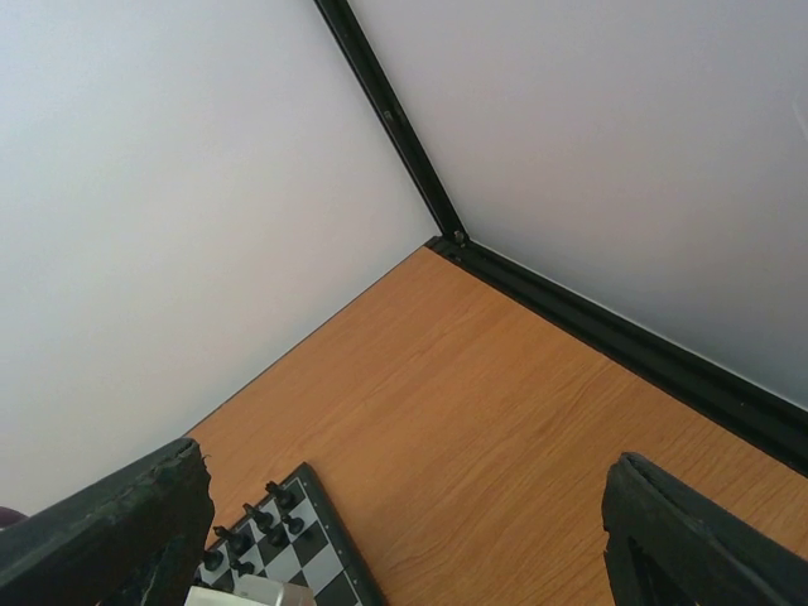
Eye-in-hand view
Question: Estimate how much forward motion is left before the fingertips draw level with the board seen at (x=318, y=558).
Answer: 21 cm

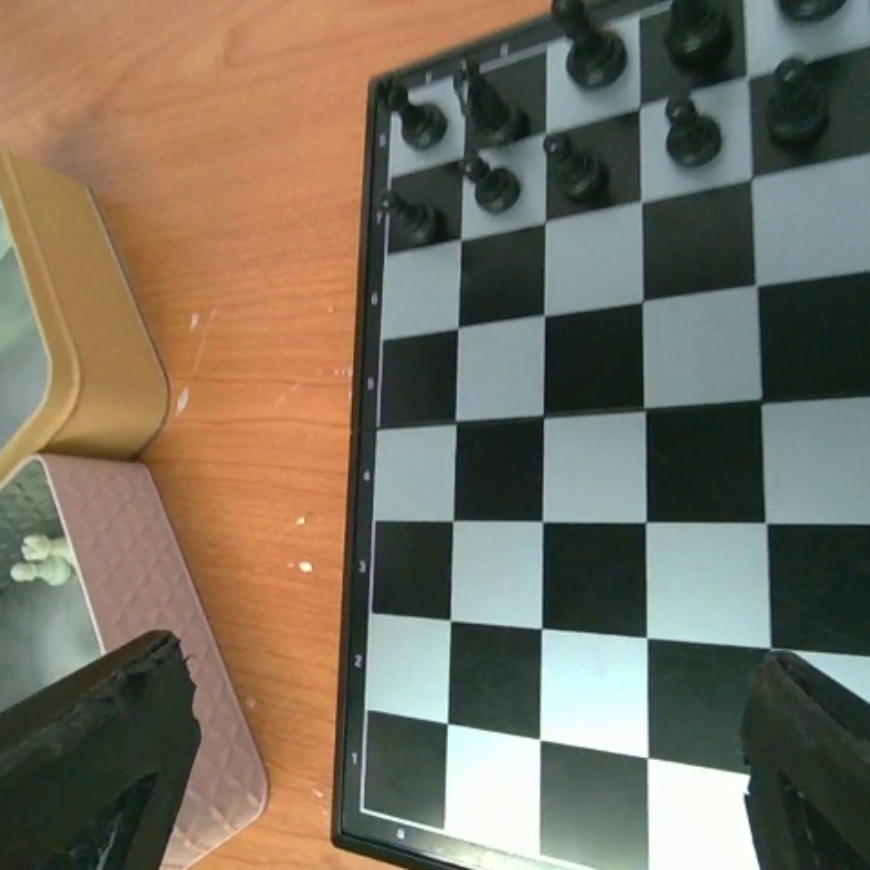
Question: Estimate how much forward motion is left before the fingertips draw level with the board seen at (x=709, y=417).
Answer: 11 cm

